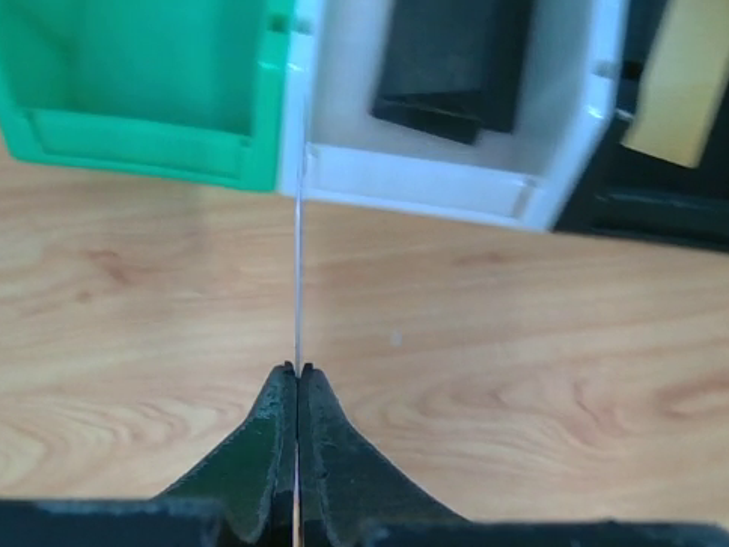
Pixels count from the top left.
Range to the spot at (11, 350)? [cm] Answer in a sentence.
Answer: Its depth is about 30.6 cm.
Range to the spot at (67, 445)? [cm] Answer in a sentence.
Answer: Its depth is about 30.8 cm.
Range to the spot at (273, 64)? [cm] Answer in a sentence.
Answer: Its depth is about 24.0 cm.
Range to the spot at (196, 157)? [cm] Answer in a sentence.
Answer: Its depth is about 27.8 cm.
